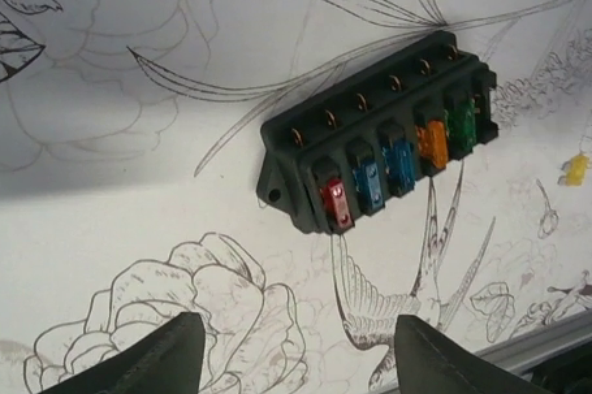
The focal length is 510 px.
The forward distance from the fingertips along the approach axis to the fuse box at (388, 161) is 7.7 cm.
With respect to the fingers, the fuse box at (388, 161) is located on the right.
